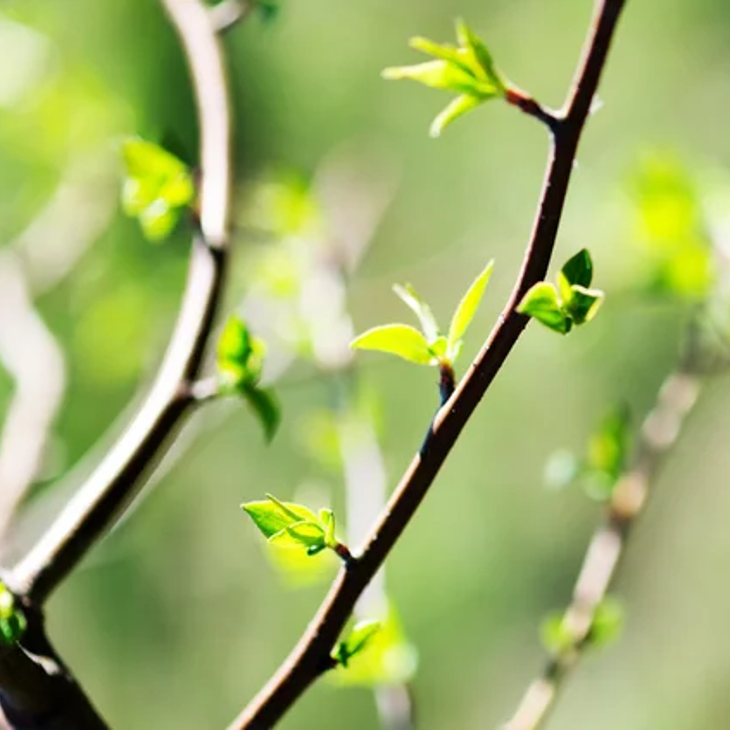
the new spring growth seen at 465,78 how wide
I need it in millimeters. Something like 17 millimeters.
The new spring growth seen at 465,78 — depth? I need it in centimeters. Close to 27.3 centimeters.
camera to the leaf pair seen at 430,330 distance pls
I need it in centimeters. Somewhere near 27.1 centimeters.
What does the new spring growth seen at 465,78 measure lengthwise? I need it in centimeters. Looks like 2.8 centimeters.
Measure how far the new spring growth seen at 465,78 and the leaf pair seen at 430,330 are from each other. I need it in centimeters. Looks like 4.2 centimeters.
